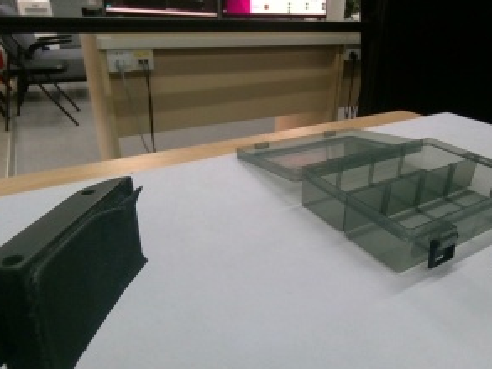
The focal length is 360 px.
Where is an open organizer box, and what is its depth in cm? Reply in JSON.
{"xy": [402, 192], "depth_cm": 34.5}
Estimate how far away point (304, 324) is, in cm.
23.0
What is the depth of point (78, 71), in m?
3.141
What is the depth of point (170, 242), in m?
0.305
